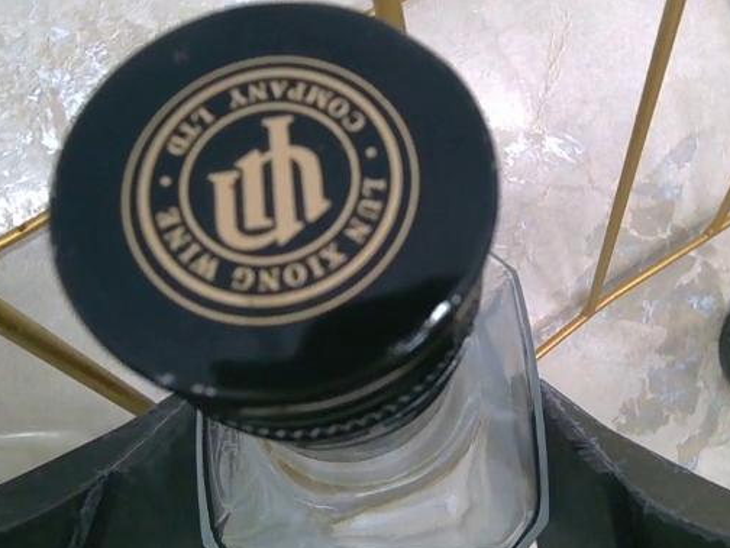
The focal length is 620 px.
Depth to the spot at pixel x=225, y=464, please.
11.9 centimeters
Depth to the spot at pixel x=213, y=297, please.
6.1 centimeters
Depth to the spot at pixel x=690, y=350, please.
35.3 centimeters
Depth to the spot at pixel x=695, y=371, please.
35.6 centimeters
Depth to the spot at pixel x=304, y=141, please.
6.5 centimeters
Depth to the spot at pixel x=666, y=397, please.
35.4 centimeters
